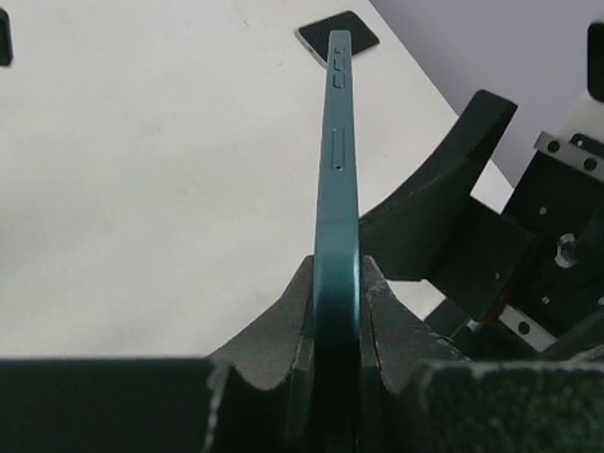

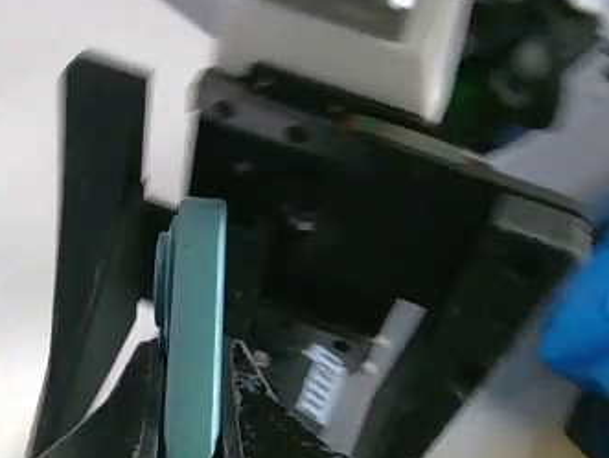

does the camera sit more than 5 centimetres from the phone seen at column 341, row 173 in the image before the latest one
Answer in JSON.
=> {"estimate": true}
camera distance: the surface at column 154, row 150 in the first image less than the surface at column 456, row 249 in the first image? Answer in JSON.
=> {"estimate": false}
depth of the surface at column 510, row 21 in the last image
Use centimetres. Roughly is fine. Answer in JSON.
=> {"estimate_cm": 23}
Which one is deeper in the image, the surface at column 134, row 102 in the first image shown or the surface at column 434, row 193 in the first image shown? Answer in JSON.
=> {"estimate": "surface at column 134, row 102 in the first image shown"}
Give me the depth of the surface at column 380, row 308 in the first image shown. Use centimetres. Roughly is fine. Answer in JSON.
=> {"estimate_cm": 10}
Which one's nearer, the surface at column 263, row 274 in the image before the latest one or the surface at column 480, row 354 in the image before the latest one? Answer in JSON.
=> {"estimate": "surface at column 480, row 354 in the image before the latest one"}
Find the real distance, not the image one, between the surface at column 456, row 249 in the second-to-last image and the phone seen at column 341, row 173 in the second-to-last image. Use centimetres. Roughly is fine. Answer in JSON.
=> {"estimate_cm": 16}
